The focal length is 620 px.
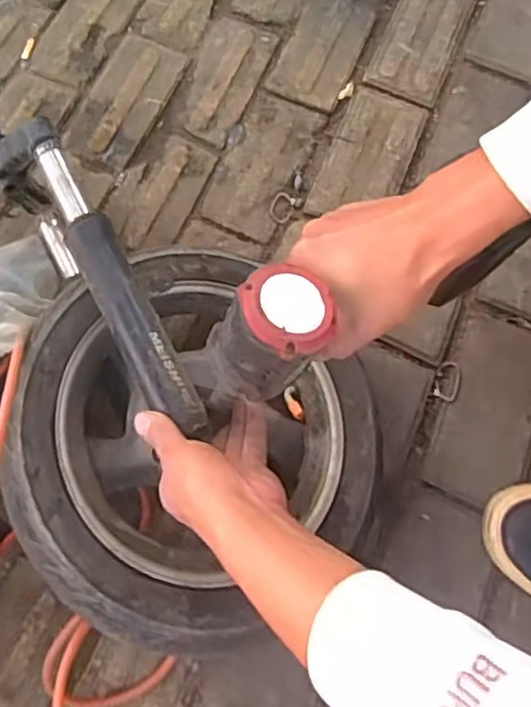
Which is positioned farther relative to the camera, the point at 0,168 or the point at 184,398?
the point at 0,168

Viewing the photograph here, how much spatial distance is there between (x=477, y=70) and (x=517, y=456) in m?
0.48

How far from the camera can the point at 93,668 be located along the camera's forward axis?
2.116 ft

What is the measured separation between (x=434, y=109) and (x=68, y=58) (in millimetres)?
481

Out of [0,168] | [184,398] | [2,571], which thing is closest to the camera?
[184,398]

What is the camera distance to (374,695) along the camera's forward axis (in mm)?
346

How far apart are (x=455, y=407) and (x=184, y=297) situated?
31.4 centimetres

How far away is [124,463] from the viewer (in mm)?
574

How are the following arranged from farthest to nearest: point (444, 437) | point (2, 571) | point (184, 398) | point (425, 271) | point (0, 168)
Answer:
point (444, 437), point (2, 571), point (0, 168), point (184, 398), point (425, 271)

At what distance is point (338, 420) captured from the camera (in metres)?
0.64

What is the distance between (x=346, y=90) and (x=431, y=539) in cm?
52.0

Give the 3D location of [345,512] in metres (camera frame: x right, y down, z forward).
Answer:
(0.066, 0.130, 0.603)

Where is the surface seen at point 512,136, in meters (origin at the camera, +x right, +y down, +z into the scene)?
(0.145, -0.130, 0.367)

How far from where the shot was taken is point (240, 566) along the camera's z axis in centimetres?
41.7

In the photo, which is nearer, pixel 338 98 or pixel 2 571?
pixel 2 571

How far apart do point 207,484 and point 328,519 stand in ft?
0.61

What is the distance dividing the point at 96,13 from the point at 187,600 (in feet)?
2.28

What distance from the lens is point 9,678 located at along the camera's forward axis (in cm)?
63.4

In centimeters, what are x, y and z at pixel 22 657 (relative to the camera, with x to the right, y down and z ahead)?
(-23.3, 27.6, 63.6)

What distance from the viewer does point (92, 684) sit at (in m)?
0.64

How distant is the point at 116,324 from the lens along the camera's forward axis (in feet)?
1.75

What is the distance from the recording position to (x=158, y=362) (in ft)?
1.72

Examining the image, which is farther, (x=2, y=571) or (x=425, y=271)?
(x=2, y=571)
